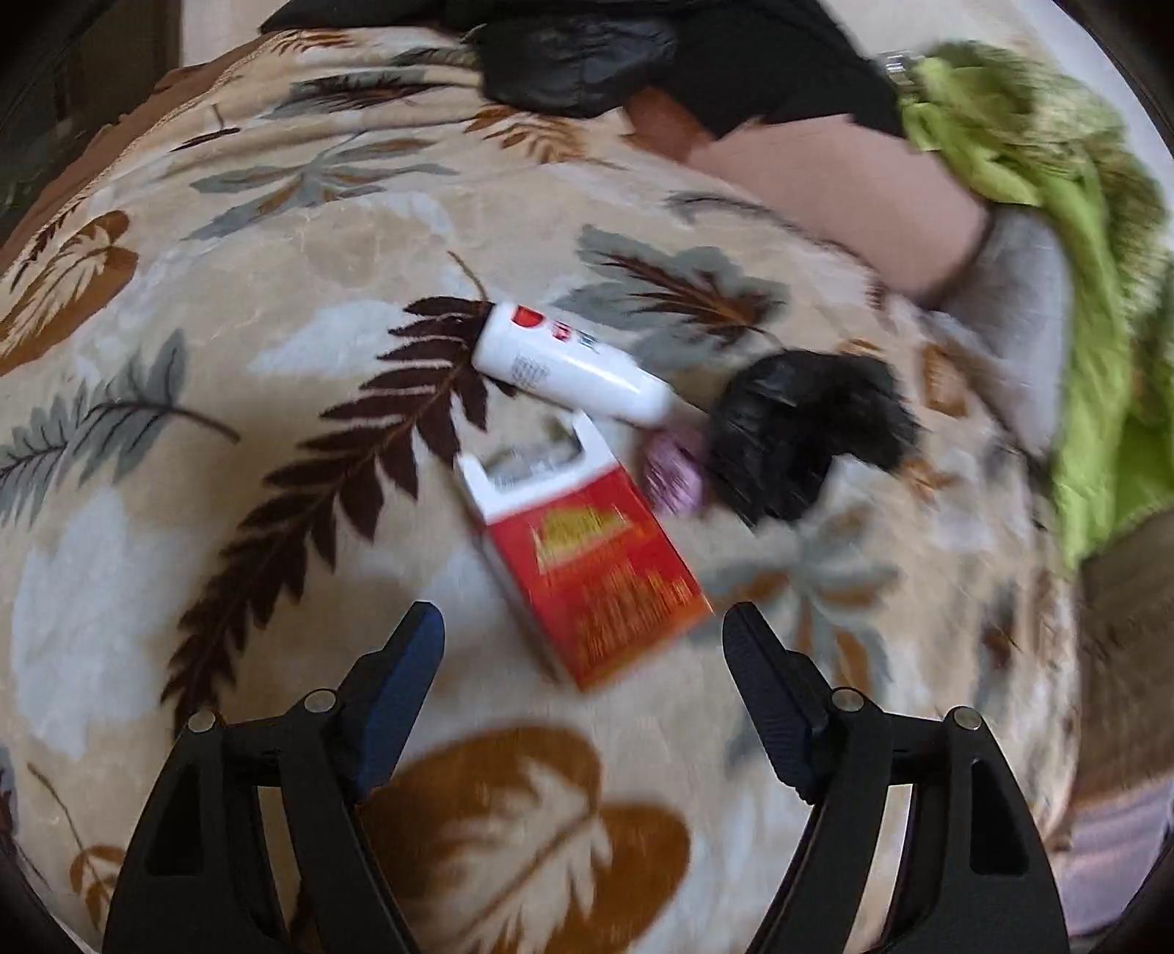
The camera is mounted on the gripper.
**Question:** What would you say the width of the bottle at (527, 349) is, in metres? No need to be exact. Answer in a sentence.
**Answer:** That'd be about 0.03 metres.

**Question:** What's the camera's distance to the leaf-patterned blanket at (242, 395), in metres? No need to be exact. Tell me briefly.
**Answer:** 0.13 metres from the camera.

